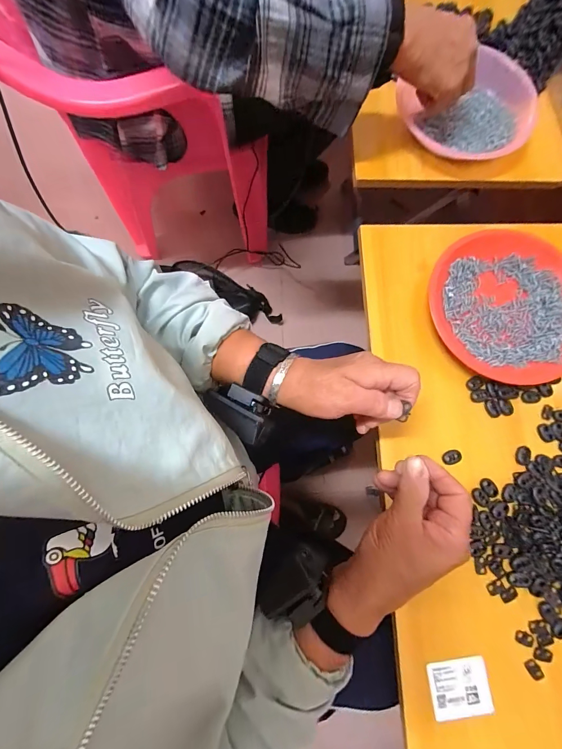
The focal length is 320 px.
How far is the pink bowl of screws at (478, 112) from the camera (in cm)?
45.3
